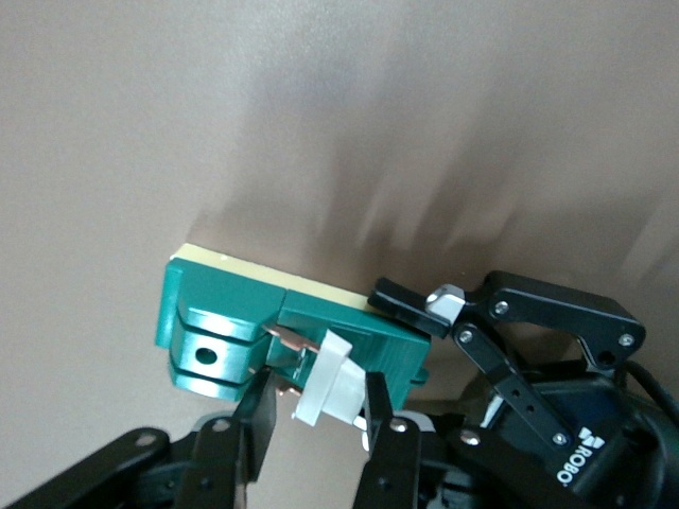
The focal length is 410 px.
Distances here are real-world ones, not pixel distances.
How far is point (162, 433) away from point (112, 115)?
0.434ft

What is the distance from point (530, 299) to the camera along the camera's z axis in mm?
156

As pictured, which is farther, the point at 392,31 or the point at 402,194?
the point at 402,194

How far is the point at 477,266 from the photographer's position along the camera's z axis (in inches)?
7.60

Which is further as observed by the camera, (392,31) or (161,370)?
(161,370)

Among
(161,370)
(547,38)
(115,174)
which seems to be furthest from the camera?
(161,370)

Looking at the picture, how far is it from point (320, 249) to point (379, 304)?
0.128 ft

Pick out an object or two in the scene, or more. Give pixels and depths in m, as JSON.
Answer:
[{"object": "white lever", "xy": [324, 378], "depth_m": 0.160}, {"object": "copper contact", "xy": [288, 341], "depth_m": 0.167}]

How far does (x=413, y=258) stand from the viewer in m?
0.192

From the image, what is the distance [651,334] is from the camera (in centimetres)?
20.4

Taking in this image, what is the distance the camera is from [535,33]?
0.157 m

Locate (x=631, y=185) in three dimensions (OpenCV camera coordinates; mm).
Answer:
(126, -31, 177)

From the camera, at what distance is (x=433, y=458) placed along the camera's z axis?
109 mm

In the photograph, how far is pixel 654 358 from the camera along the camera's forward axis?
209mm

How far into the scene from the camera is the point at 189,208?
0.186m

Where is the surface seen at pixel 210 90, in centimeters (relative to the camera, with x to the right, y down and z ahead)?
(-5.4, -6.8, 16.7)

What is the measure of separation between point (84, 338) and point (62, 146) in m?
0.099

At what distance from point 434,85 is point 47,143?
16.7 cm
